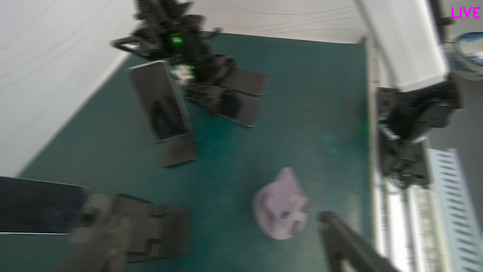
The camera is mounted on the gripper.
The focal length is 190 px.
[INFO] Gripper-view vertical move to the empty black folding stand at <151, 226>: down
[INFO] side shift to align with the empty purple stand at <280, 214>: right: 8.1 cm
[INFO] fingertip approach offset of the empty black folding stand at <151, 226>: 13.5 cm
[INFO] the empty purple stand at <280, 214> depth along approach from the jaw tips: 11.9 cm
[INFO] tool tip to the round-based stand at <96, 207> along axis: 20.8 cm
